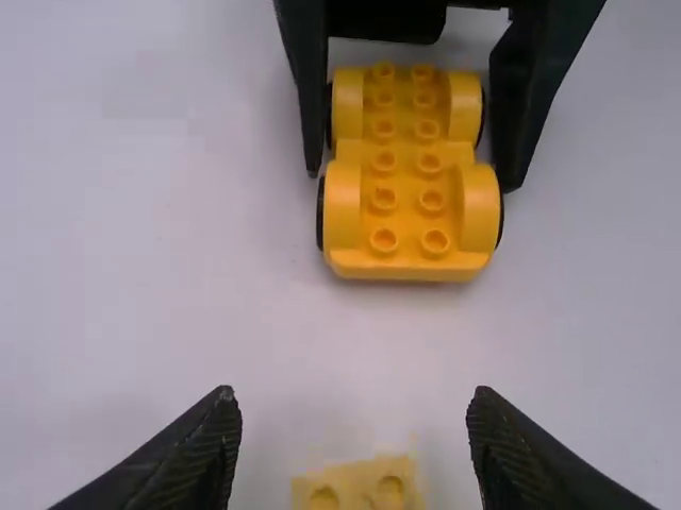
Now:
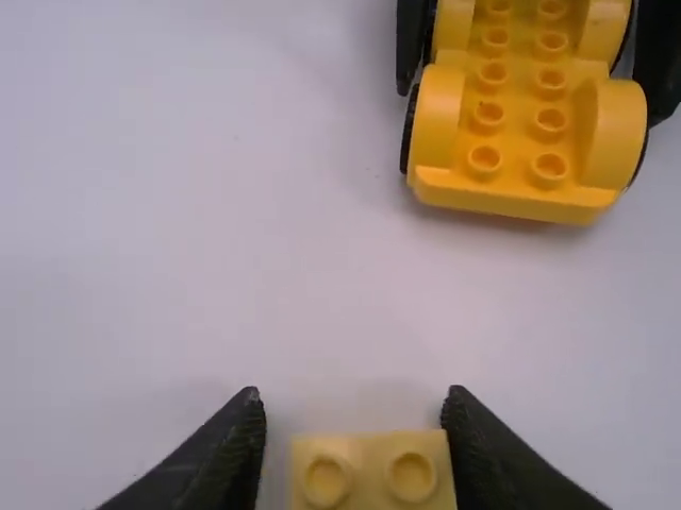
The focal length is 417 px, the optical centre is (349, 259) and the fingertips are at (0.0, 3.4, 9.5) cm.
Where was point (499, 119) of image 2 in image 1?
[392, 203]
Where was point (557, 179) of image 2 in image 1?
[441, 251]
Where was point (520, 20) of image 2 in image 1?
[402, 111]
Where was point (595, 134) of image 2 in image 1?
[464, 213]
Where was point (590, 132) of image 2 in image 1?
[461, 210]
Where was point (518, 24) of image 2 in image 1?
[400, 115]
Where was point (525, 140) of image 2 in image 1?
[415, 219]
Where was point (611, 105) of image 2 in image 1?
[473, 188]
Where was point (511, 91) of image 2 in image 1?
[400, 177]
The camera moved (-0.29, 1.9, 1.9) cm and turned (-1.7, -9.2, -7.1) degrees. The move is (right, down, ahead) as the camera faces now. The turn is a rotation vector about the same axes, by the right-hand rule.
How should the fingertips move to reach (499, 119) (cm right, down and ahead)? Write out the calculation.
In image 1: (392, 203)
Lens distortion: small
Corrected for the turn = (392, 203) rotated by (1.7, 9.2, 7.1) degrees = (469, 199)
Disparity in y = 199 - 119 = 80 px
Pixels from centre = 199 - 259 = -60 px
Depth = (focal length × move down - pixels from centre × move ahead) / disparity = (417 × 1.9 - (-60) × 1.9) / 80 = (792.3 - (-114)) / 80 = 906.3 / 80 = 11.3 cm
Right of the camera = (x - centre x) × depth / focal length = (499 - 349) × 11.3 / 417 = 4.1 cm
Down from the camera = (y - centre y) × depth / focal length = (119 - 259) × 11.3 / 417 = -3.8 cm
From the fingertips = (right, down, depth) - fingertips = (4.1, -3.8, 11.3) - (0.0, 3.4, 9.5) = (4.1, -7.2, 1.8) cm
Is that point where the fingertips would close? no
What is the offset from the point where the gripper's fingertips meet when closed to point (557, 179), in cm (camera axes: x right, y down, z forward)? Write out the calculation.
In image 1: (441, 251)
Lens distortion: small
Corrected for the turn = (441, 251) rotated by (1.7, 9.2, 7.1) degrees = (515, 254)
Disparity in y = 254 - 179 = 75 px
Pixels from centre = 254 - 259 = -5 px
Depth = (focal length × move down - pixels from centre × move ahead) / disparity = (417 × 1.9 - (-5) × 1.9) / 75 = (792.3 - (-9.5)) / 75 = 801.8 / 75 = 10.7 cm
Right of the camera = (x - centre x) × depth / focal length = (557 - 349) × 10.7 / 417 = 5.3 cm
Down from the camera = (y - centre y) × depth / focal length = (179 - 259) × 10.7 / 417 = -2.1 cm
From the fingertips = (right, down, depth) - fingertips = (5.3, -2.1, 10.7) - (0.0, 3.4, 9.5) = (5.3, -5.5, 1.2) cm
Is that point where the fingertips would close? no
